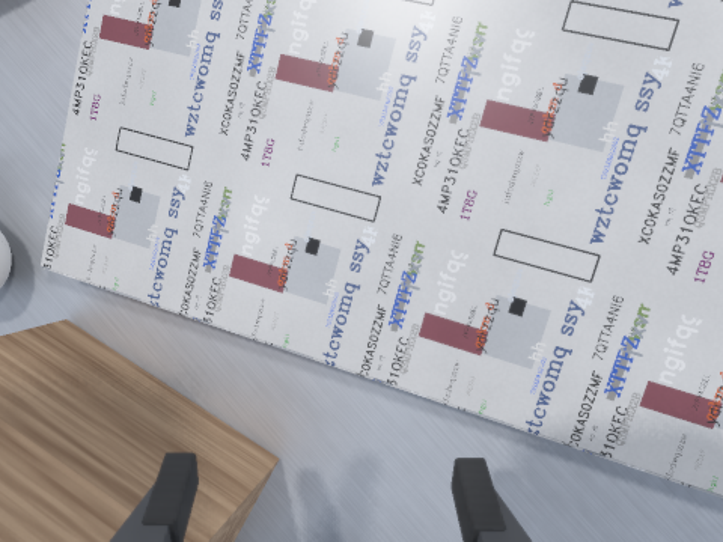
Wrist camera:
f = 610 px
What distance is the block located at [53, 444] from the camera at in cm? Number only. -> 14.5
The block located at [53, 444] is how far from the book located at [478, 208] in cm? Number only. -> 11.9
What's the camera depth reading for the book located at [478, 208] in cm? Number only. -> 15.5
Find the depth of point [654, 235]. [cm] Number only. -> 14.7
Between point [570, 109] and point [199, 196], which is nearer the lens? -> point [570, 109]
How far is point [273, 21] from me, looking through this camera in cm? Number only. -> 16.1
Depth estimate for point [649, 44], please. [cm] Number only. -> 14.3
